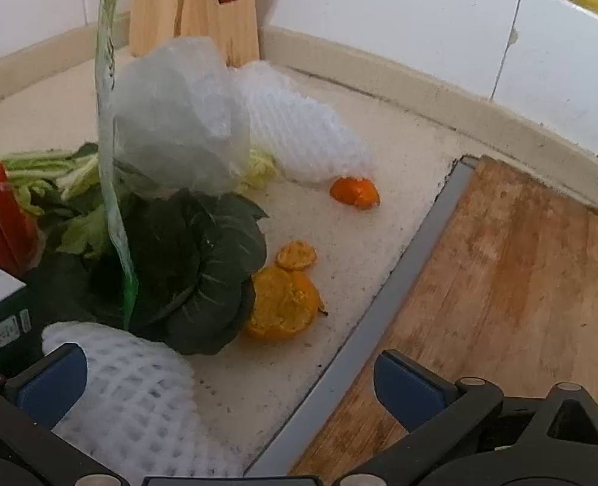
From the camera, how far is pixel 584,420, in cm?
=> 7.3cm
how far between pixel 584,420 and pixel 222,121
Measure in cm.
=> 15.2cm
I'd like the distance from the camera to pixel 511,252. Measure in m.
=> 0.264m
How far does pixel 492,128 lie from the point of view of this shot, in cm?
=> 39.8cm
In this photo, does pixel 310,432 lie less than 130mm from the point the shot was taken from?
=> No
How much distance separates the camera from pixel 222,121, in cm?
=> 16.6cm
